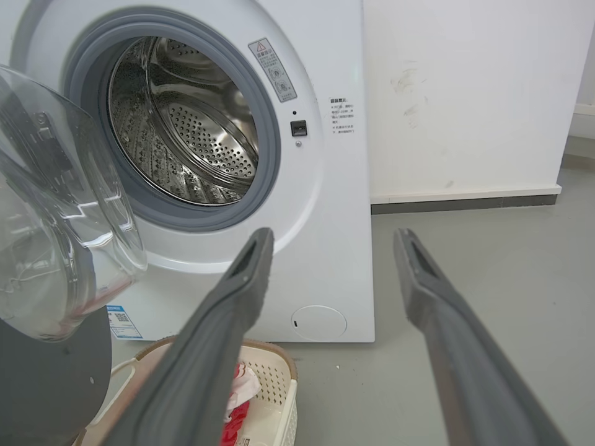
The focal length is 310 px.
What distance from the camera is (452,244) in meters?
0.906

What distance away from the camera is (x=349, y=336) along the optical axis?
0.633m

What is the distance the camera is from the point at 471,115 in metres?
0.893

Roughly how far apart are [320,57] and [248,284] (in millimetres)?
360

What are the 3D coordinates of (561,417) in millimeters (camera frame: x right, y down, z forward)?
(439, 328, 460)

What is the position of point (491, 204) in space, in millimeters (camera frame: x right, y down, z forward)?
(680, -64, 1023)

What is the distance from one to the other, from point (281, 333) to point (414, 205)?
0.685 metres

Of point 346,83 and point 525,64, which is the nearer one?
point 346,83

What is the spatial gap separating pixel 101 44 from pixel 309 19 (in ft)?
0.965

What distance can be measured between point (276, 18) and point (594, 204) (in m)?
1.215

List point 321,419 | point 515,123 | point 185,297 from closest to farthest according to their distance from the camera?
1. point 321,419
2. point 185,297
3. point 515,123

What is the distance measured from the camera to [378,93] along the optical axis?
3.011 ft

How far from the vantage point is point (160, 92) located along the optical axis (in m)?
0.813

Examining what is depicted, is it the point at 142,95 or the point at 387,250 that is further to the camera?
the point at 387,250

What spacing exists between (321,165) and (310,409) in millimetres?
451

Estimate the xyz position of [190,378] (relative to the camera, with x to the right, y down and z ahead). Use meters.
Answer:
(-0.022, 0.032, 0.065)

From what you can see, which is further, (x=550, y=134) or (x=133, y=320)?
(x=550, y=134)

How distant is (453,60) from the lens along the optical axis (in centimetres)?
82.9

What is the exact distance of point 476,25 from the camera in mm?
775

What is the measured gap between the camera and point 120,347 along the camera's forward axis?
767mm

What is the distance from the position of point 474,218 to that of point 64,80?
110.0 cm

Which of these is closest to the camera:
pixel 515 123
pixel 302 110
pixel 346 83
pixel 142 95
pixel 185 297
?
pixel 346 83

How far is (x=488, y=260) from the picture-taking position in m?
0.819
